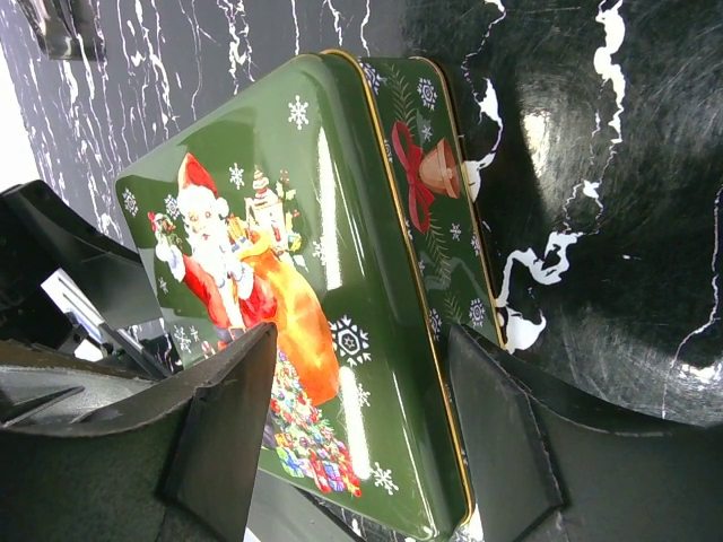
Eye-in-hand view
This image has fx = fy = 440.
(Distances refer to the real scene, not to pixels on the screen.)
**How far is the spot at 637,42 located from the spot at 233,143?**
12.6 centimeters

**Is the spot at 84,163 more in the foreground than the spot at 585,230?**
no

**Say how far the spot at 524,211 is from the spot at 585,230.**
2.2 centimeters

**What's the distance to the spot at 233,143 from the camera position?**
15.1 centimeters

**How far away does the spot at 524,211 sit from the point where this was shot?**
15.7 centimeters

